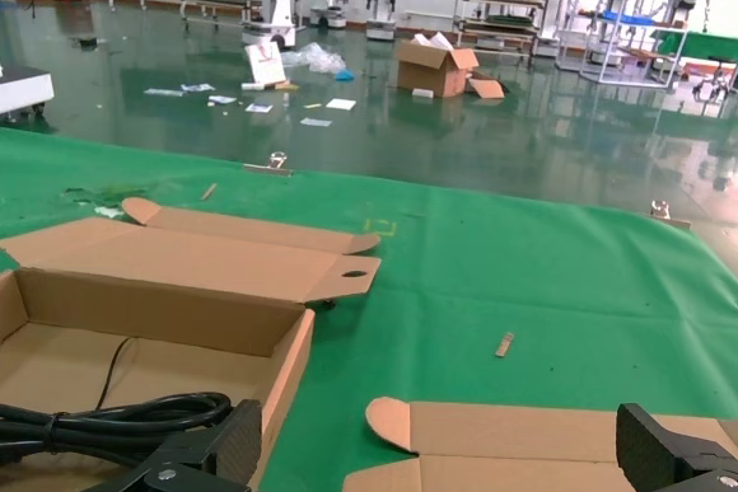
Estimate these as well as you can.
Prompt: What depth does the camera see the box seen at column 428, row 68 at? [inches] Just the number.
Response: 163.2

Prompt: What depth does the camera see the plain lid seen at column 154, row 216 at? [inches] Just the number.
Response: 22.8

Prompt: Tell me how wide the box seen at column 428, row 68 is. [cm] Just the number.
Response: 34.8

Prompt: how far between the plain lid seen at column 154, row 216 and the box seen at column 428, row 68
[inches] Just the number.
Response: 148.3

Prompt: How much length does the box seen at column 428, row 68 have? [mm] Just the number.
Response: 572

